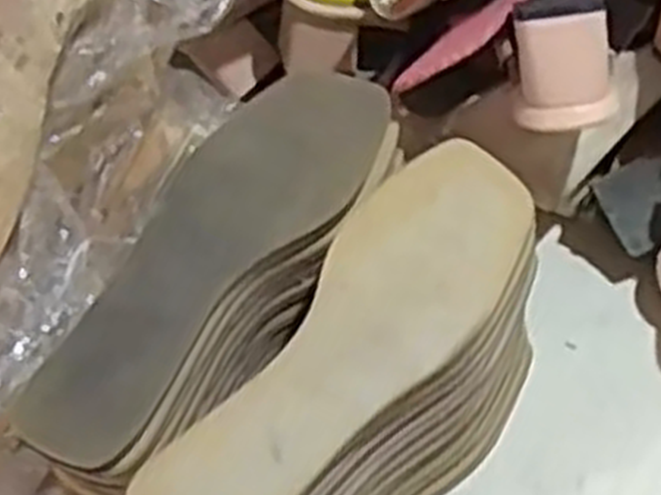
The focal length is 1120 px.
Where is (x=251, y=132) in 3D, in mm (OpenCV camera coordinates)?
(-40, -59, 574)

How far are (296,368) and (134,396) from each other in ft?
0.242

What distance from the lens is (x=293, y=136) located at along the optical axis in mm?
572

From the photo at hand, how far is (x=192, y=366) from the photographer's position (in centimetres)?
52.9

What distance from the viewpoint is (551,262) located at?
2.345 feet

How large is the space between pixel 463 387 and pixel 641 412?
0.496 feet

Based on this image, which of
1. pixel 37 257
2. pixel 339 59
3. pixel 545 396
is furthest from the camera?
pixel 339 59

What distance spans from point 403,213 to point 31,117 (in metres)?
0.182

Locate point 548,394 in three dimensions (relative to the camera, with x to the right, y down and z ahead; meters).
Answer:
(0.132, 0.088, 0.670)

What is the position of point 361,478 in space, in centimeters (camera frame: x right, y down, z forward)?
(1.5, 11.0, 53.9)

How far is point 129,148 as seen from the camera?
606mm

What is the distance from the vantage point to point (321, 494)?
0.516 meters

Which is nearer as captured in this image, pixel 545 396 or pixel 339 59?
pixel 545 396

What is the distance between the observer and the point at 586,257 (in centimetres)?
72.6

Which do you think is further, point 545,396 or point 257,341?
point 545,396

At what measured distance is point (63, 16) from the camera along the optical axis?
0.526 m

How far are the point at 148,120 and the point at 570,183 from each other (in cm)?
25.4

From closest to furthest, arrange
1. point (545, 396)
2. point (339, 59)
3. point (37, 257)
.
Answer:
point (37, 257), point (545, 396), point (339, 59)

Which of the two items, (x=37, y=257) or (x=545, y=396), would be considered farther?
(x=545, y=396)

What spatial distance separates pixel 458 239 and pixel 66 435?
0.659 feet

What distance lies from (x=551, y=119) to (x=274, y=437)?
222 millimetres

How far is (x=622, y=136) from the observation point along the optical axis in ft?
2.210

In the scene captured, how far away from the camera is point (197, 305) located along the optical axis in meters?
0.536
